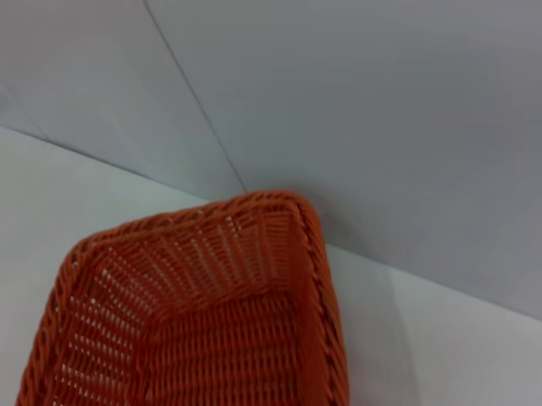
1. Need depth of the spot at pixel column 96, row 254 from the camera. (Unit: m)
0.399m
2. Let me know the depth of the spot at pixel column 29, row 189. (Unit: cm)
65.4cm
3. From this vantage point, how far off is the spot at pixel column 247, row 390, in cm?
38.5cm
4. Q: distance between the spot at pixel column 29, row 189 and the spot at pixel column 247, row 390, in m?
0.427m
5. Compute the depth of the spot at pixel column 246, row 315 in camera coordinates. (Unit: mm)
431mm
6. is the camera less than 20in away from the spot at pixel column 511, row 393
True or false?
True
